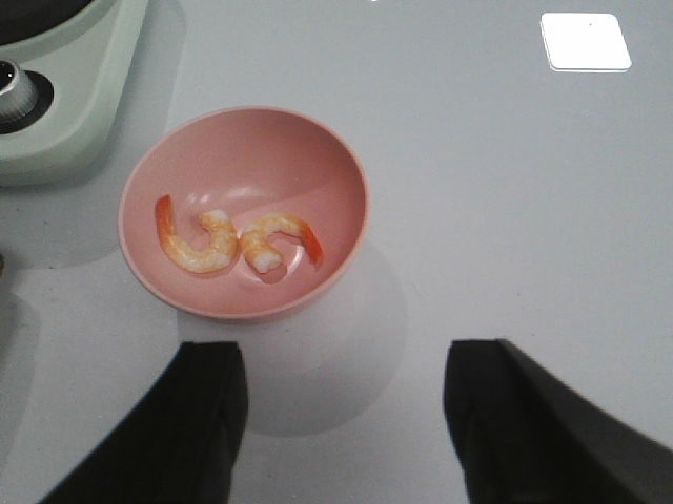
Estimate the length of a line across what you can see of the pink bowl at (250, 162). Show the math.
Actual span ≈ 13.2 cm
Edges: (119, 213), (367, 213)
Apparent span = 367 - 119 = 248 px
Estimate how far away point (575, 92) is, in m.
0.39
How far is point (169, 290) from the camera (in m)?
0.28
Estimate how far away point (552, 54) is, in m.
0.41
